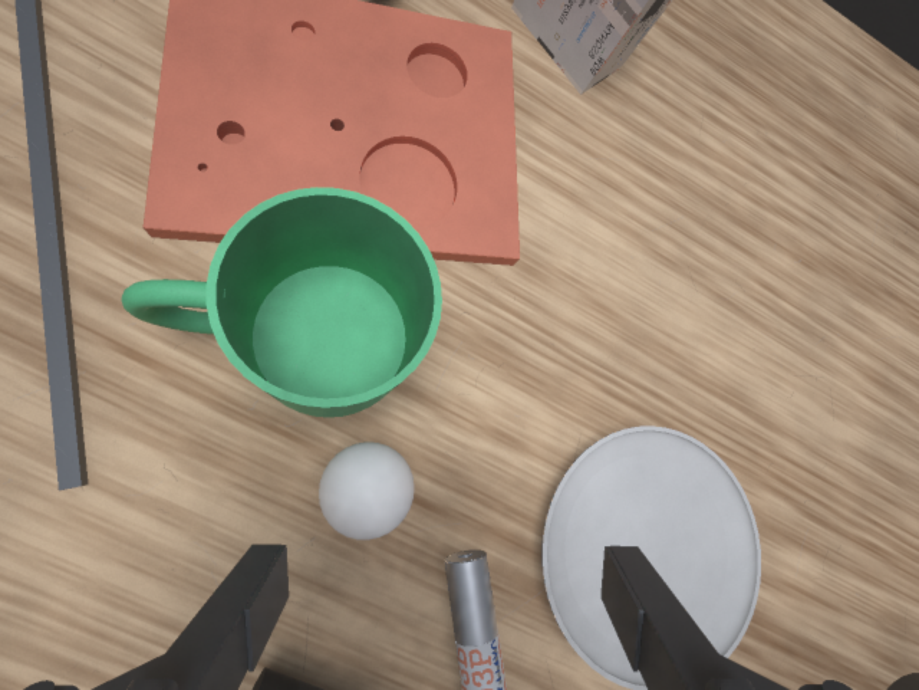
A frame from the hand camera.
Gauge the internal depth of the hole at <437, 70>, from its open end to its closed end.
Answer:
approximately 0.01 m
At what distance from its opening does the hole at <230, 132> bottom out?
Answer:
approximately 0.01 m
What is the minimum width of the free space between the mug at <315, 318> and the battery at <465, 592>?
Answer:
approximately 0.08 m
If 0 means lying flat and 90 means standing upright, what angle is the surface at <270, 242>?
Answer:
approximately 90 deg
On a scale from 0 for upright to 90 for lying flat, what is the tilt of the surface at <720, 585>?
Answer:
approximately 87 deg
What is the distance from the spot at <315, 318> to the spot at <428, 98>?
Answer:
approximately 0.14 m
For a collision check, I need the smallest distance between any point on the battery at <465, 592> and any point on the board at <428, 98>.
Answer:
approximately 0.15 m
